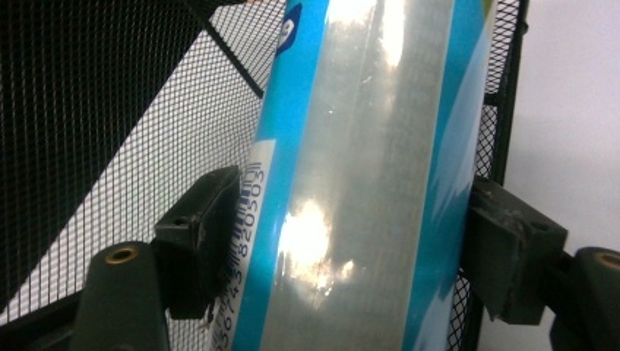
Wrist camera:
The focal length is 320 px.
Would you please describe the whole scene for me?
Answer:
A shiny item with blue and silvery-grey bands and printed digits along one side sits between two dark gripper fingers. Black mesh surrounds it, and a plain pale surface is visible on the right. Bright reflections shine on the front of the item.
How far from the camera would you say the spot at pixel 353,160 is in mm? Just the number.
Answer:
66
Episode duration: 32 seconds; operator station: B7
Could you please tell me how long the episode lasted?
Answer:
The episode lasted 32 seconds.
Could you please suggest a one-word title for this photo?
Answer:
Grasp
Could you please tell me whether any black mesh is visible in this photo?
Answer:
Yes, black mesh is visible in the photo.
